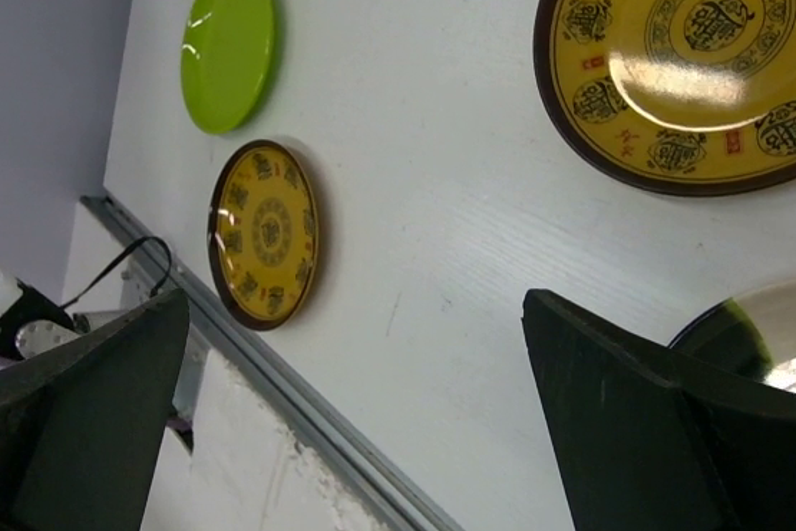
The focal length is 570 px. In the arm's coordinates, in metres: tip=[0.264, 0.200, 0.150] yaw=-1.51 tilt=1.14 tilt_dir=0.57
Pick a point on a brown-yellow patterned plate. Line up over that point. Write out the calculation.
Brown-yellow patterned plate: at (683, 27)
Going straight down, the gripper lands at: (612, 283)
Error right in the picture ≈ 0.038 m
Error up in the picture ≈ 0.110 m
Picture right, in the arm's axes = (cos(yaw), sin(yaw)) = (cos(-1.51), sin(-1.51)) = (0.061, -0.998)
Picture up, in the arm's axes = (-sin(yaw), cos(yaw)) = (0.998, 0.061)
Move = error right · picture right + error up · picture up = 0.038 · (0.061, -0.998) + 0.110 · (0.998, 0.061) = (0.112, -0.031) m
Target = tip + move = (0.264, 0.200) + (0.112, -0.031) = (0.376, 0.169) m
Distance to move = √(0.112² + (-0.031)²) = 0.116 m
Lined up to begin with (within 0.02 m)? 0.116 ≥ 0.02, so no
